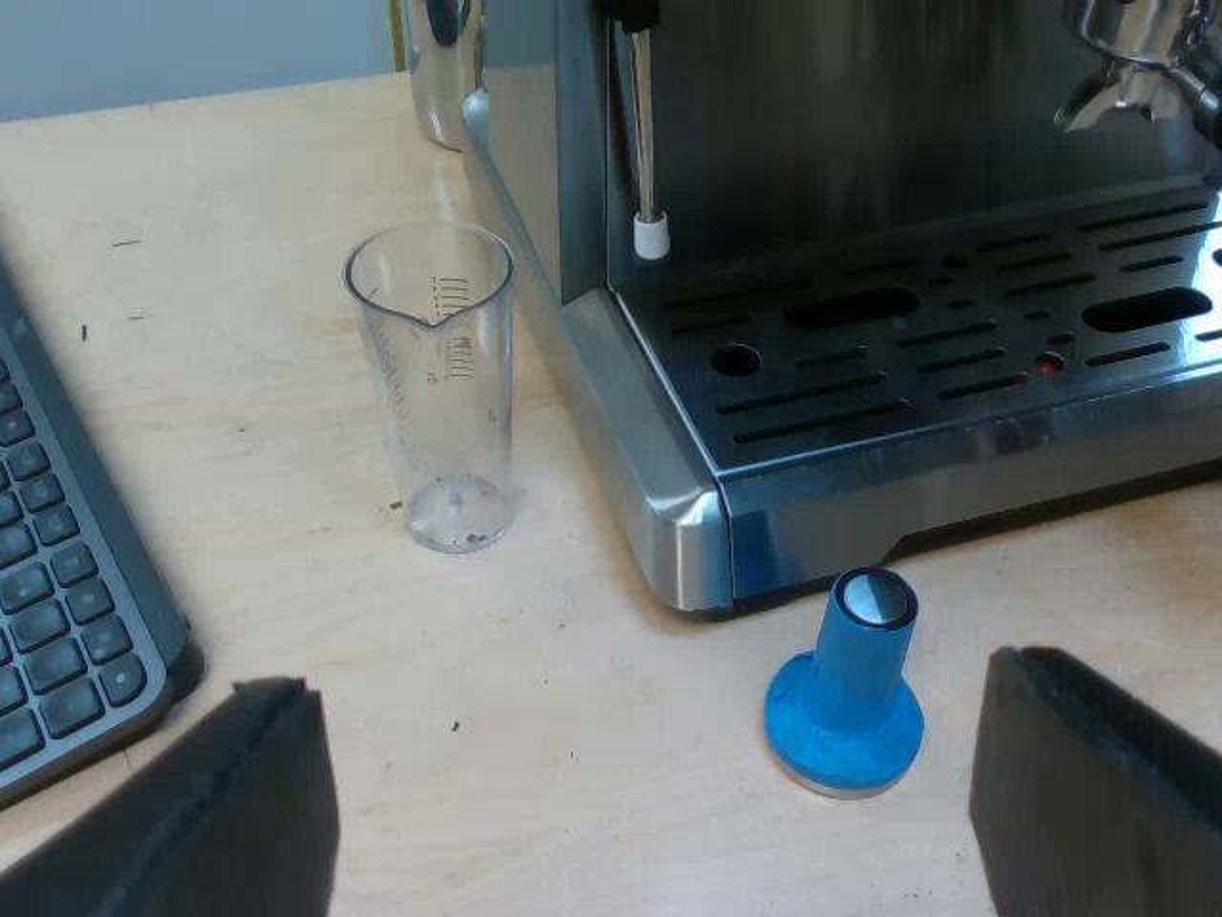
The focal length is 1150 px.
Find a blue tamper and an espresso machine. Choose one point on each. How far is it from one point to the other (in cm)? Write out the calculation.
Blue tamper: at (846, 698), depth: about 34.7 cm
Espresso machine: at (659, 488), depth: about 38.4 cm
Gap across the image: about 8.4 cm
Depth gap = 38.4 - 34.7 = 3.7 cm
Distance = sqrt(gap across the image^2 + depth gap^2) = sqrt(8.4^2 + 3.7^2) = 9.2 cm
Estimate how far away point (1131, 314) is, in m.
0.462
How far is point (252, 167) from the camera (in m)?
0.620
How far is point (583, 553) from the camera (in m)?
0.434
